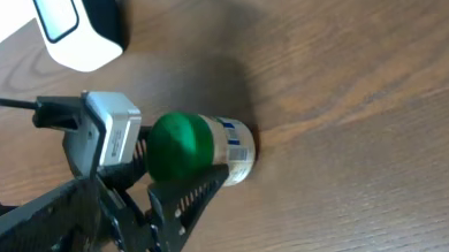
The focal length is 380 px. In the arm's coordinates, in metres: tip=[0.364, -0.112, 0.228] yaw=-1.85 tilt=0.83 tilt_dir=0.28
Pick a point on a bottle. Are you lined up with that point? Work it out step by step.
Bottle: at (195, 148)
Spot straight below the gripper: (429, 180)
Gap right in the image ≈ -0.159 m
Gap up in the image ≈ 0.023 m
Image right, in the arm's axes = (cos(yaw), sin(yaw)) = (cos(-1.85), sin(-1.85)) = (-0.276, -0.961)
Image up, in the arm's axes = (-sin(yaw), cos(yaw)) = (0.961, -0.276)
Move = gap right × image right + gap up × image up = -0.159 × (-0.276, -0.961) + 0.023 × (0.961, -0.276) = (0.066, 0.146) m
Target = tip + move = (0.364, -0.112) + (0.066, 0.146) = (0.430, 0.034) m
Length of the move = √(0.066² + 0.146²) = 0.160 m
Lined up (within 0.02 m)? 0.160 ≥ 0.02, so no
